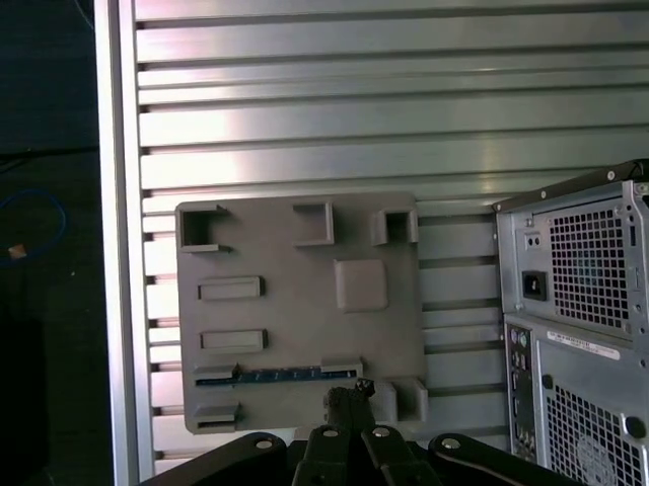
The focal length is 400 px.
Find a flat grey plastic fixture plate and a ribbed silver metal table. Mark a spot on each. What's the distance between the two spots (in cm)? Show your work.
Flat grey plastic fixture plate: at (294, 303), depth ≈ 36.0 cm
Ribbed silver metal table: at (304, 122), depth ≈ 37.3 cm
Difference across the image ≈ 16.7 cm
Depth difference = 37.3 - 36.0 = 1.3 cm
Distance = √(difference across the image² + depth difference²) = √(16.7² + 1.3²) = 16.8 cm
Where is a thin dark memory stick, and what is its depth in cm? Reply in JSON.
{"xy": [279, 376], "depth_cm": 34.3}
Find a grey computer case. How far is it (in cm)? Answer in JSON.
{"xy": [579, 252], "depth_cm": 27.8}
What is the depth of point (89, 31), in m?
1.197
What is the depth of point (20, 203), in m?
1.174
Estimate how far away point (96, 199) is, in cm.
117.4
